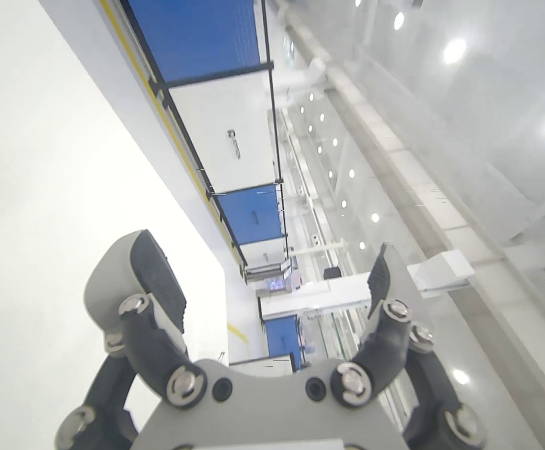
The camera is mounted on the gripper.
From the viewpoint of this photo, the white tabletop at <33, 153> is twenty-three centimetres away.
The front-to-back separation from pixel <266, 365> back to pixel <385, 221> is three hundred fifty-six centimetres.
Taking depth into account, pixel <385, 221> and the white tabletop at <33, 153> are five hundred twenty-three centimetres apart.
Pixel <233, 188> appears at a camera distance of two hundred sixty-seven centimetres.
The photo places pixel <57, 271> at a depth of twenty-four centimetres.
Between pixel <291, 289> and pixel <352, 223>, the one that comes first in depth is pixel <291, 289>.
